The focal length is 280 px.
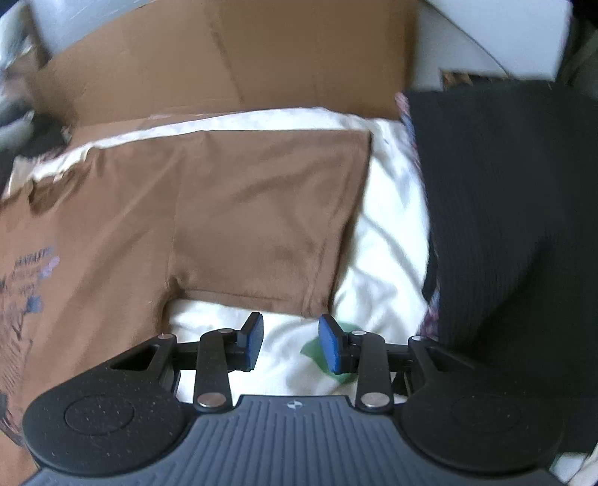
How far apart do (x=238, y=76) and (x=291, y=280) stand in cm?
28.5

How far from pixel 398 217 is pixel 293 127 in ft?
0.491

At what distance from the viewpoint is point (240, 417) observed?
51 mm

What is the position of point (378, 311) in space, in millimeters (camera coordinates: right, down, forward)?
(51, 35, 162)

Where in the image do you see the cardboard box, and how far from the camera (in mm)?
(231, 56), 278 mm

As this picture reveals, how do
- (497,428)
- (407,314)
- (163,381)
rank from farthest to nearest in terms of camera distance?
1. (407,314)
2. (163,381)
3. (497,428)

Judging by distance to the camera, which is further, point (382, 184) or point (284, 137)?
point (284, 137)

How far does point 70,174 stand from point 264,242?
1.282 ft

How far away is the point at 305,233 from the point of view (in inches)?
8.02

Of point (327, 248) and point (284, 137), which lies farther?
point (284, 137)

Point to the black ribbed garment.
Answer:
(515, 209)

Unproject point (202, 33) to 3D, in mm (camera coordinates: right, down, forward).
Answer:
(-112, -273, 249)

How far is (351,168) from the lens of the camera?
0.731 feet

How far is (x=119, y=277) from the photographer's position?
0.678 feet

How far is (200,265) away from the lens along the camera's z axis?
0.670 feet

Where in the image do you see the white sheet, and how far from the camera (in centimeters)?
(385, 239), 18.7 centimeters

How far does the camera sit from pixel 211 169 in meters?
0.260

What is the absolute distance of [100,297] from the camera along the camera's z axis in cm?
19.8

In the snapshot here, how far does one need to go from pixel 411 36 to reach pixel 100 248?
0.390 meters

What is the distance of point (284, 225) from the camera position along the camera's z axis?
8.31 inches
